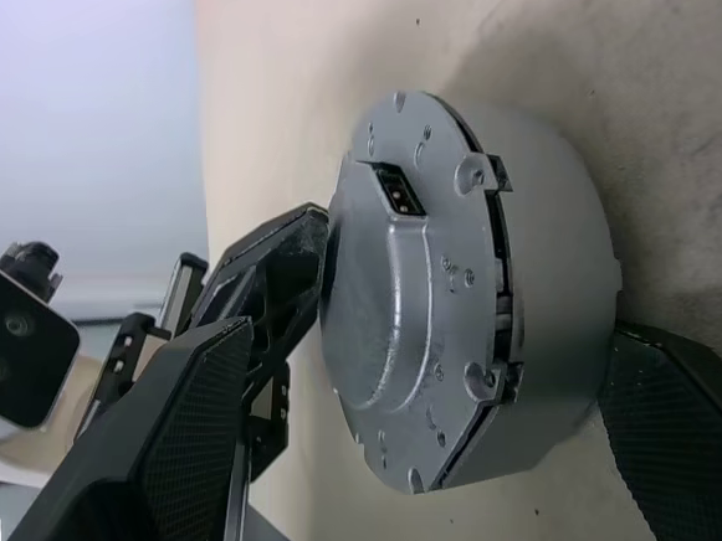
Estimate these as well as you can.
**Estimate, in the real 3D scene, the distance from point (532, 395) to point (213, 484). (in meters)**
0.053 m

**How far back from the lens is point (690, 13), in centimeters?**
8.1 cm

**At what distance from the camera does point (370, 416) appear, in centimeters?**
11.3 cm

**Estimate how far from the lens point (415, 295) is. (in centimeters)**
9.0 cm

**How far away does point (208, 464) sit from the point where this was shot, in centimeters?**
7.5 cm

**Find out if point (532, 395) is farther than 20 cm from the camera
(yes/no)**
No

